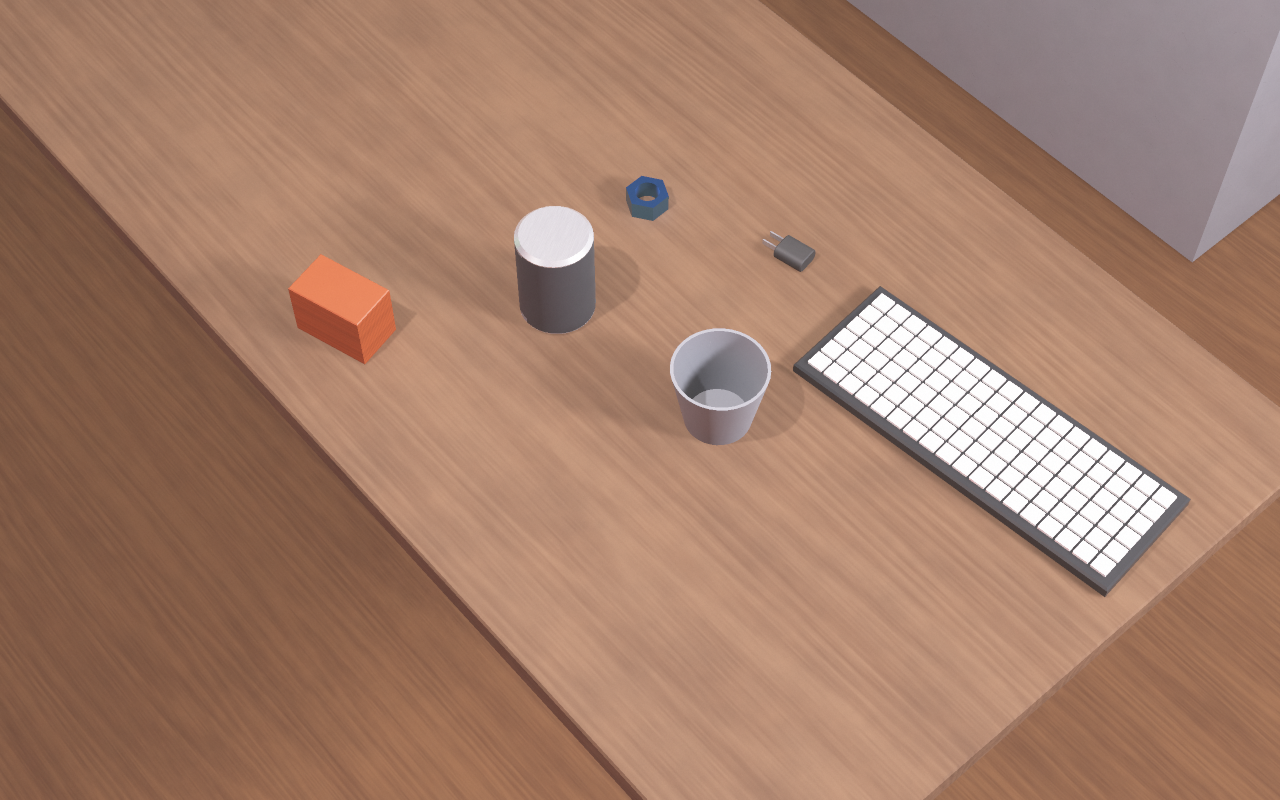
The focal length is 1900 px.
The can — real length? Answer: 0.12m
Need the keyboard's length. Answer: 0.36m
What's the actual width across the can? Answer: 0.07m
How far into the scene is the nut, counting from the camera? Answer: 1.92m
